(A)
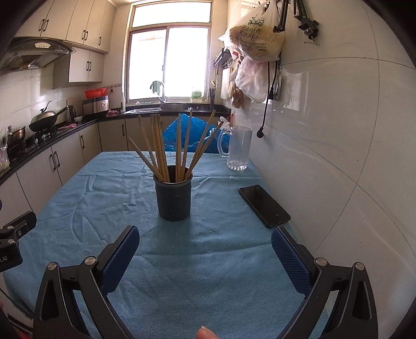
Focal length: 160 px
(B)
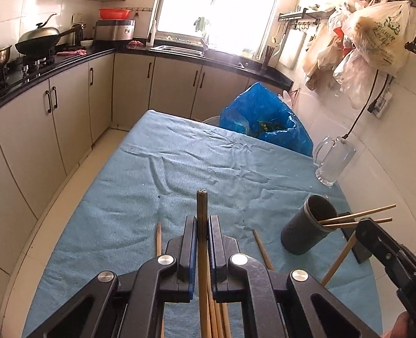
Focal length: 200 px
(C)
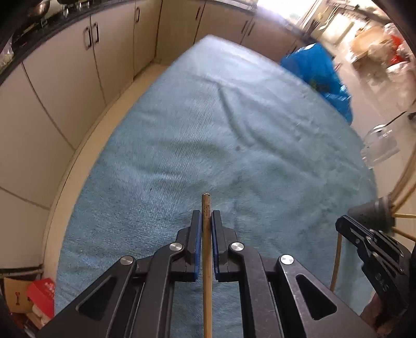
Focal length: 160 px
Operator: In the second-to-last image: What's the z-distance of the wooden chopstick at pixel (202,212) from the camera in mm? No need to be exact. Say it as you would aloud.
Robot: one hundred fourteen millimetres
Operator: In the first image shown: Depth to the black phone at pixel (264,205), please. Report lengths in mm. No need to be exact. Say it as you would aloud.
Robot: three hundred ninety-two millimetres
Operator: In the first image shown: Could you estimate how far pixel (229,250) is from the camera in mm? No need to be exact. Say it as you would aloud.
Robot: two hundred eighty-two millimetres
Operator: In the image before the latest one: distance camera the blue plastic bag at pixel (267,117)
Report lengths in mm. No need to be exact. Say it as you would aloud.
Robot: eight hundred eighty-three millimetres
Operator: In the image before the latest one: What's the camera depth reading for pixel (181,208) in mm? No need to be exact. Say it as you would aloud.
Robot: three hundred fifty-four millimetres
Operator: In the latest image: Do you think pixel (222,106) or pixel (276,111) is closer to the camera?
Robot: pixel (222,106)
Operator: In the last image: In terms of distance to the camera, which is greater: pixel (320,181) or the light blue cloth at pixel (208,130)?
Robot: pixel (320,181)
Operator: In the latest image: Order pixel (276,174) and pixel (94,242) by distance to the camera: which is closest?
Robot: pixel (94,242)
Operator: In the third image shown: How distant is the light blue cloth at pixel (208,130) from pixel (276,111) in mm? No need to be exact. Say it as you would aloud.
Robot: one hundred thirty-nine millimetres
